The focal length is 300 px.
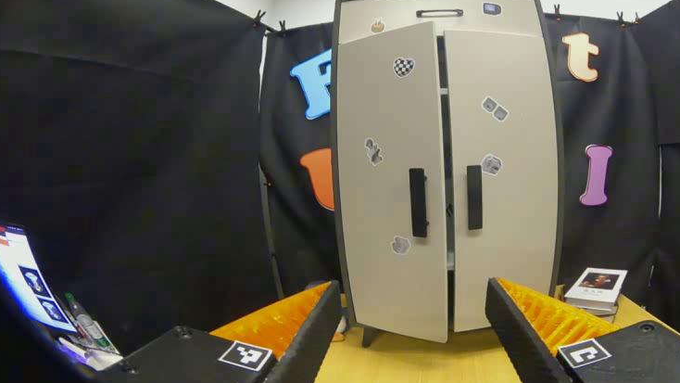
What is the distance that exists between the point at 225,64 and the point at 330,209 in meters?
0.837

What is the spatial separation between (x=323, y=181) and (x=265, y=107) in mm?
472

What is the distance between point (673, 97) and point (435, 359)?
1410 millimetres

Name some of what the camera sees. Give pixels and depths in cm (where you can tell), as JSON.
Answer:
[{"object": "lit screen", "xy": [23, 275]}, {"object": "shoe cabinet", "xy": [446, 161], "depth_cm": 52.3}]

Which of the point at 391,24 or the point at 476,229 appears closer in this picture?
the point at 476,229

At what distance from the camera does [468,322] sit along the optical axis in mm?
557

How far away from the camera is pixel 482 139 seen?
0.496 metres

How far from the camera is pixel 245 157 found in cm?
124.8

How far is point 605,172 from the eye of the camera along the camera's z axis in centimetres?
84.7

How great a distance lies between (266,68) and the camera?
127.9cm

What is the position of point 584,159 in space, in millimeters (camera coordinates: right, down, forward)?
(965, -117, 883)

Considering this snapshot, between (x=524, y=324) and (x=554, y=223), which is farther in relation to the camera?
(x=554, y=223)

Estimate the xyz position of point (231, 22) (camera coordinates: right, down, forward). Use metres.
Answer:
(-0.526, -0.764, 1.018)

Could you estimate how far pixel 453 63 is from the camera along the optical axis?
480 millimetres

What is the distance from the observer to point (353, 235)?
655 millimetres

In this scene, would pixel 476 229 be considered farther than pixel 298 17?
No

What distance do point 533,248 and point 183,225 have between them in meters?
1.086

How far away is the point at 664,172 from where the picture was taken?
678 mm
